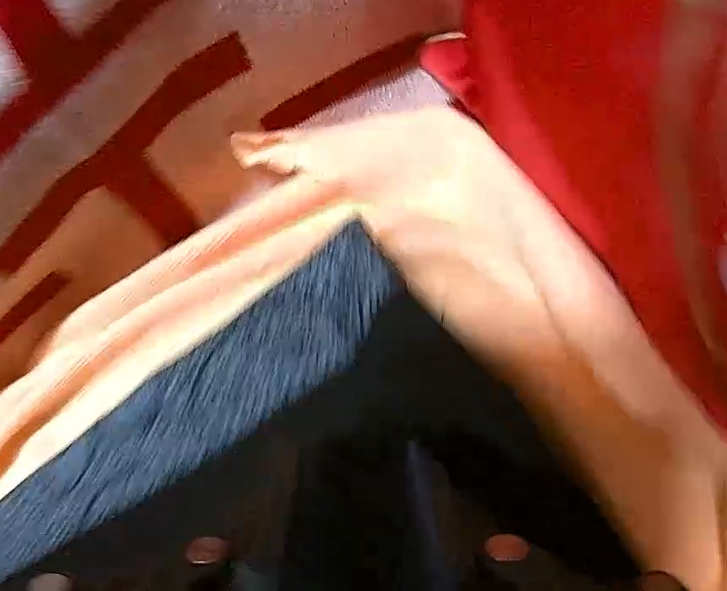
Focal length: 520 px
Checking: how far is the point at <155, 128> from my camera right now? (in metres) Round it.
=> Approximately 0.17m.
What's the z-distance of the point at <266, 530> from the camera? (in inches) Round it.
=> Its depth is about 3in.
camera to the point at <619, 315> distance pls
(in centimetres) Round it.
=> Looks like 14cm.
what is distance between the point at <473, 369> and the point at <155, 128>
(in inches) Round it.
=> Somewhere around 5in.
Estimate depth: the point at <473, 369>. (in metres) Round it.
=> Its depth is about 0.14m.
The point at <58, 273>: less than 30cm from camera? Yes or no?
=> Yes
